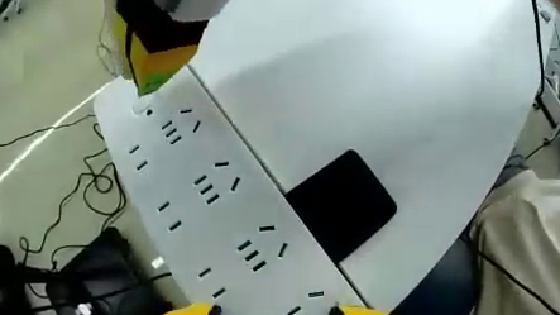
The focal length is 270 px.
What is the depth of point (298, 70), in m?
0.182
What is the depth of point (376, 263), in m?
0.145
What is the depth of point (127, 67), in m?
0.121
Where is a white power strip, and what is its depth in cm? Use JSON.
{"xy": [240, 253], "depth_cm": 13.0}
